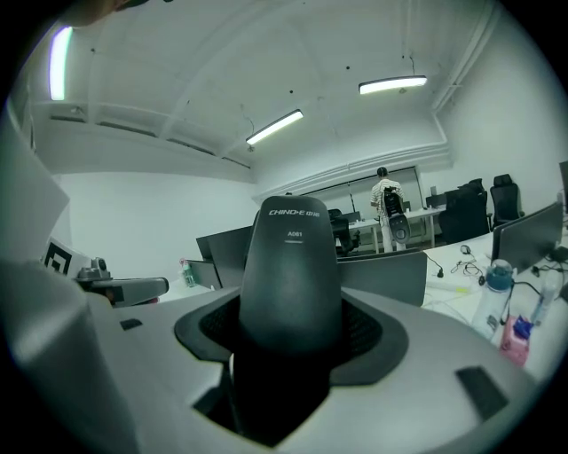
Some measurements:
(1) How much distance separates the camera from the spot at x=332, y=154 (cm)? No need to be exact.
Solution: 316cm
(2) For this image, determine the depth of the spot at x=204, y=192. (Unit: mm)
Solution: 2816mm
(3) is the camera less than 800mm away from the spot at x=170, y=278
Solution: No
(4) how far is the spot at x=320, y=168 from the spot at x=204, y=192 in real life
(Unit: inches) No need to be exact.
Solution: 118in
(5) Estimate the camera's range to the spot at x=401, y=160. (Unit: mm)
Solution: 2305mm
